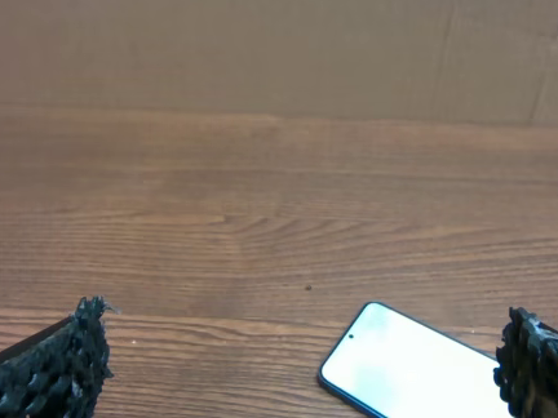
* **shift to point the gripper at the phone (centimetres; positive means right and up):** (+6, -14)
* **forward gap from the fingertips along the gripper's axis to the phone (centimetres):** 11
